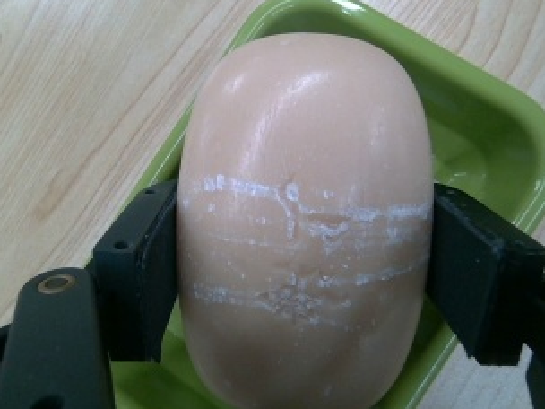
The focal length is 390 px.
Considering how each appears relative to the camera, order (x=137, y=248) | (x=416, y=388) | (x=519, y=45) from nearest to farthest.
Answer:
(x=137, y=248)
(x=416, y=388)
(x=519, y=45)

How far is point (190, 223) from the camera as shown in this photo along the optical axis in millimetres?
74

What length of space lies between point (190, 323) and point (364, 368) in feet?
0.116

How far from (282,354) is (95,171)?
0.106m

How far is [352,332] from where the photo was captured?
0.073 m

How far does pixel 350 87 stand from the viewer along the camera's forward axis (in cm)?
7.1

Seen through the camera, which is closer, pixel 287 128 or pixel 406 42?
pixel 287 128

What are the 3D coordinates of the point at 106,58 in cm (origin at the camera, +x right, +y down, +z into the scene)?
(-6.4, -5.6, 14.7)

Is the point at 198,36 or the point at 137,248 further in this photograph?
the point at 198,36

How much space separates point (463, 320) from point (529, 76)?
4.05 inches

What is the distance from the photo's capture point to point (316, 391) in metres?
0.076

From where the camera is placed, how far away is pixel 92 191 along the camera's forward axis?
14.4 centimetres

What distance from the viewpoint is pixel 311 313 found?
2.82 inches

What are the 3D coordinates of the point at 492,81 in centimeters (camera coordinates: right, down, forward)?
(5.5, -3.1, 10.0)

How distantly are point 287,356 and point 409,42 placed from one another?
0.274 feet

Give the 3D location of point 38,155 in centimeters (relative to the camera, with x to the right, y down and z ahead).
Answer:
(-9.0, -1.9, 14.6)

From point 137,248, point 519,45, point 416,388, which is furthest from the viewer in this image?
point 519,45

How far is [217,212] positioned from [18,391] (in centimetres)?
3.8

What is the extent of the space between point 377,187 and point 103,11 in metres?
0.137

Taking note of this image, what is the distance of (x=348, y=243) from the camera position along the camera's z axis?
0.069 m

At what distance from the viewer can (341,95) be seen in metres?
0.070

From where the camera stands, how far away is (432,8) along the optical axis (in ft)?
0.454

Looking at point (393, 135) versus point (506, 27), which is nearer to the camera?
point (393, 135)
